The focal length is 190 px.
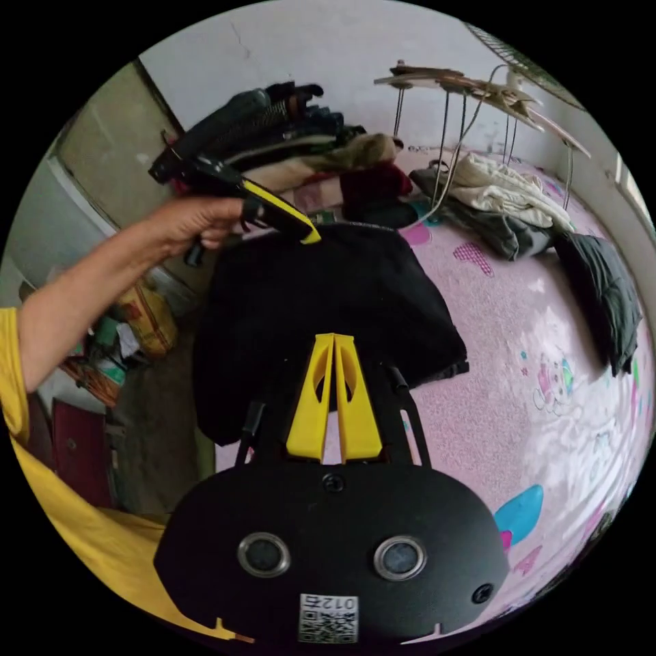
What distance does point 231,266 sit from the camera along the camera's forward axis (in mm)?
303

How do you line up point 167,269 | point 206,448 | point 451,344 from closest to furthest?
point 451,344, point 206,448, point 167,269

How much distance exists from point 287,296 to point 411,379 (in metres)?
0.190

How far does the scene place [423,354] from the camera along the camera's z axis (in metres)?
0.204

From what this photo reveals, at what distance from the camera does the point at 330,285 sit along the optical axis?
246 millimetres

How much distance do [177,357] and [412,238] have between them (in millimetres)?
1984

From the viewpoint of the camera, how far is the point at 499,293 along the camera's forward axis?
31.3cm

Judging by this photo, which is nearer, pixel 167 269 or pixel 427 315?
pixel 427 315

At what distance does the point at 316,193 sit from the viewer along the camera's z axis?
18.82 inches

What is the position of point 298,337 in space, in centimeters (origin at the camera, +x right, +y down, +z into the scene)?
(-3.8, 0.4, 22.8)

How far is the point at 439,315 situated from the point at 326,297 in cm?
14.6

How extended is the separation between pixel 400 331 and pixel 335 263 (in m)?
0.129

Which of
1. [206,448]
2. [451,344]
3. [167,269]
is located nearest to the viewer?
[451,344]

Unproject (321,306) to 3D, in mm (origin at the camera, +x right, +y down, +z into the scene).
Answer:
(-11, -35, 238)

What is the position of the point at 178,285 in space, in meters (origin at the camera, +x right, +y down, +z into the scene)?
(-1.434, -0.455, 1.439)

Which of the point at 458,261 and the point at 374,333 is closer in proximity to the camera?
the point at 374,333

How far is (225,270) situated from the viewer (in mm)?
304

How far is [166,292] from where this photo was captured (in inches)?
54.28

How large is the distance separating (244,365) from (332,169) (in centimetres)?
54.0

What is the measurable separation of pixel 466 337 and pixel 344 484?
1.161ft

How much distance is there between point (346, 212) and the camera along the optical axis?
0.467m

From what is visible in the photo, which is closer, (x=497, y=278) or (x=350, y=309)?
(x=350, y=309)

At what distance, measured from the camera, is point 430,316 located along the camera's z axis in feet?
0.707
